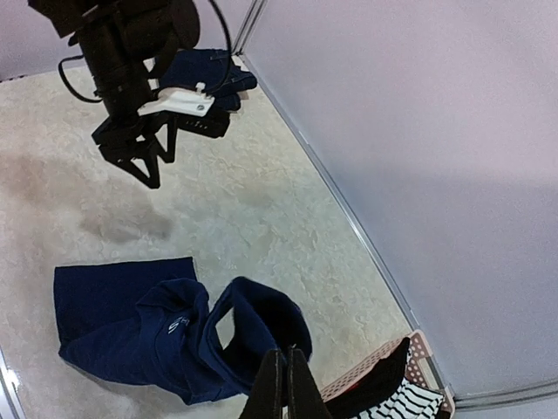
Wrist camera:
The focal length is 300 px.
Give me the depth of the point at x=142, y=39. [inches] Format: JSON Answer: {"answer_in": 9}
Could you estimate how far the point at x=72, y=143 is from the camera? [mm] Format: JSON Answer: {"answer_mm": 459}
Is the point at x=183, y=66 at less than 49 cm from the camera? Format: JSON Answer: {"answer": false}
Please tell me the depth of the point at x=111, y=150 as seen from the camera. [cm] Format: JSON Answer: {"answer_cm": 28}
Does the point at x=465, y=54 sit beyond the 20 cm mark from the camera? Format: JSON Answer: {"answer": true}
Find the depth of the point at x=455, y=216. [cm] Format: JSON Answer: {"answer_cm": 50}
